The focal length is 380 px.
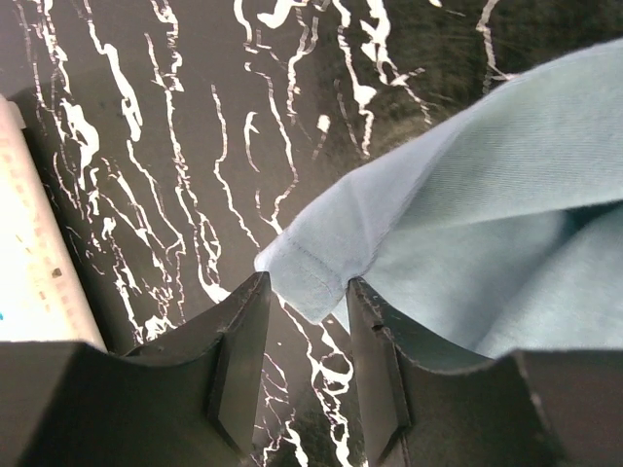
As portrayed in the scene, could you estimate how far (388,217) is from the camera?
0.125m

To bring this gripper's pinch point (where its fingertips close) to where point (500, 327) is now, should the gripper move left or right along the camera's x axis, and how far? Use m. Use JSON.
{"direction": "right", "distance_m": 0.063}

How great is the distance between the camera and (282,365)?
0.219 metres

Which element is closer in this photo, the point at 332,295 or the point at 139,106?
the point at 332,295

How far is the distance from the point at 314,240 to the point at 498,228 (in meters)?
0.064

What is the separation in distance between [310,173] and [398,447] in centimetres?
12.2

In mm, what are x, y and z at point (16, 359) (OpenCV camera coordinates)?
(-26, 11, 33)

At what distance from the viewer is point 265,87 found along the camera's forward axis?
6.59 inches

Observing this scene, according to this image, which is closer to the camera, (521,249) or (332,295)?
(521,249)

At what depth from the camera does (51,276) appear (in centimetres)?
26.9

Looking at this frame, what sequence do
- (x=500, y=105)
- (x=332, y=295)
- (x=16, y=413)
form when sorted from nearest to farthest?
(x=16, y=413)
(x=500, y=105)
(x=332, y=295)

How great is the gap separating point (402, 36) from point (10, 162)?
0.874 feet

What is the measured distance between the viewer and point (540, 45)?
116mm

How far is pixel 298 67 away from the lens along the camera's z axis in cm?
15.7

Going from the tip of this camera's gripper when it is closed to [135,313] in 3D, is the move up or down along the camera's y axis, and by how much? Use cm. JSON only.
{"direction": "down", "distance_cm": 3.7}

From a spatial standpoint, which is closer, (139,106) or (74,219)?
(139,106)

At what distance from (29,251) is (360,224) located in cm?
24.7

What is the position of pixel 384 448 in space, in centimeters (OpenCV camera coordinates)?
(1.5, 4.4, 7.9)

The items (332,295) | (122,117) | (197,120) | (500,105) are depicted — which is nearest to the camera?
(500,105)

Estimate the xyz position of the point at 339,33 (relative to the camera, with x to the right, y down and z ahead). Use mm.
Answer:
(10, -78, 145)

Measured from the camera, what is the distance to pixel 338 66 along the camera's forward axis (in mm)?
149

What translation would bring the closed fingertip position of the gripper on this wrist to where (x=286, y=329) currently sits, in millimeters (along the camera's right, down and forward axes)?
(-12, 31, 59)

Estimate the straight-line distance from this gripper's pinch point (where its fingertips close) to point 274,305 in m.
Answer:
0.063

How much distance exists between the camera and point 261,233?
195 mm

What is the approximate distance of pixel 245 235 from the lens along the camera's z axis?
20.1cm

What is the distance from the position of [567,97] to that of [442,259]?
0.196 ft

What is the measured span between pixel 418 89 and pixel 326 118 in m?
0.039
